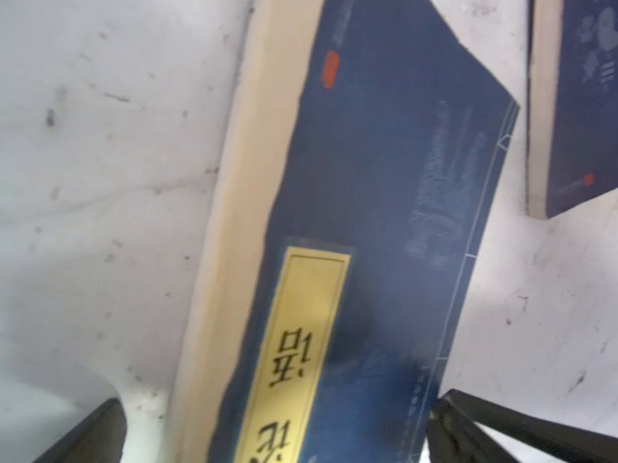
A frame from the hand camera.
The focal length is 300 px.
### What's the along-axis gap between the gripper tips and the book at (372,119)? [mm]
Close to 49 mm.

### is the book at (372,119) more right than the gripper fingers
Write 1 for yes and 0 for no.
1

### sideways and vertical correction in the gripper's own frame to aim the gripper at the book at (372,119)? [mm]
It's 33 mm right and 77 mm up in the gripper's frame.

